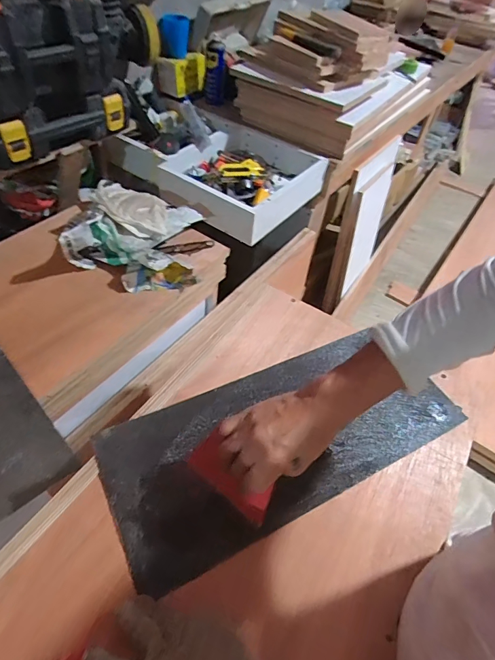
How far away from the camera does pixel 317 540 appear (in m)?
0.439

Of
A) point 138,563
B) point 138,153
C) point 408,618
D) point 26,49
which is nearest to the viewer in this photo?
point 408,618

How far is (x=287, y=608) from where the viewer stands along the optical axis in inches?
15.72

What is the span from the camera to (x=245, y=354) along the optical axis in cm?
61.8

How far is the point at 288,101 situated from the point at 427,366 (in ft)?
3.546

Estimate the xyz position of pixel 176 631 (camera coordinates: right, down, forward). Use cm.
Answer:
(-6.0, 25.4, 32.9)

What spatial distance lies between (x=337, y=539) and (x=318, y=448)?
130mm

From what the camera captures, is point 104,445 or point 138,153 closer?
point 104,445

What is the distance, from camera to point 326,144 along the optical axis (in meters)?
1.253

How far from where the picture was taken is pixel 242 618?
1.274ft

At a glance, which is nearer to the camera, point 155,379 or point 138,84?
point 155,379

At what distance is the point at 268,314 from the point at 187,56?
119.4 centimetres

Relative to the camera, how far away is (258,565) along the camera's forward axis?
1.374ft

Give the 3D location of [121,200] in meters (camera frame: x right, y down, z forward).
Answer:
(-0.288, -0.297, 0.894)

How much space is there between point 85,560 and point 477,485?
1.417 metres

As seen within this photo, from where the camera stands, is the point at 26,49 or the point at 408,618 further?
the point at 26,49

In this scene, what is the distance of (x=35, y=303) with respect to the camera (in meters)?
0.765

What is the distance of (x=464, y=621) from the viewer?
297 millimetres

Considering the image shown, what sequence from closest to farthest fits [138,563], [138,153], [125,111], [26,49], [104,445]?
1. [138,563]
2. [104,445]
3. [26,49]
4. [125,111]
5. [138,153]

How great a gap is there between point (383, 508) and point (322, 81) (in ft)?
3.767

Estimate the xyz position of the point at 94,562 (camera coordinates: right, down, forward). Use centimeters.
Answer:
(-16.4, 25.0, 41.8)

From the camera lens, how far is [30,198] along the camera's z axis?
1046mm

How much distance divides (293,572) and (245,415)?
0.174m
